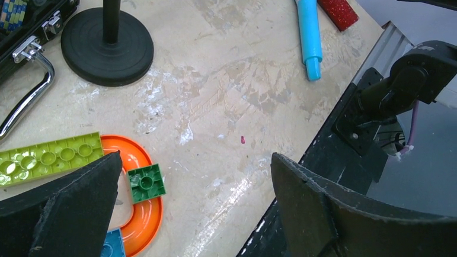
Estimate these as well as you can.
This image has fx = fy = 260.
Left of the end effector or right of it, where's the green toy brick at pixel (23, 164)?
Left

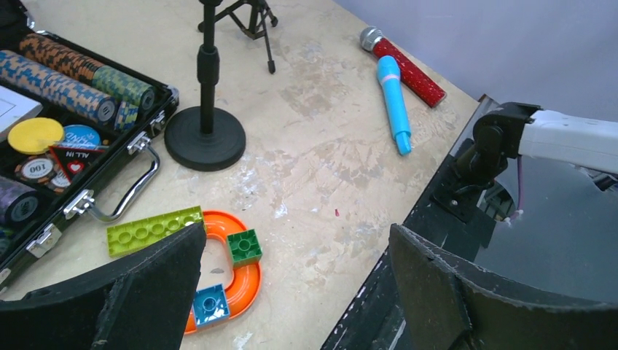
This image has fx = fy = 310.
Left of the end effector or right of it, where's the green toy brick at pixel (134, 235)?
Left

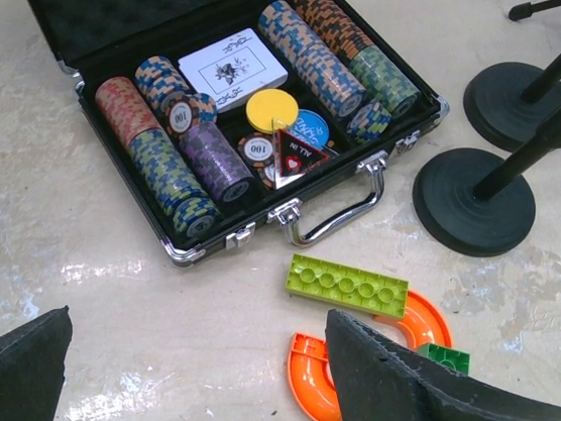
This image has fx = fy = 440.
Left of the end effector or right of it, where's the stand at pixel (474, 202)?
Right

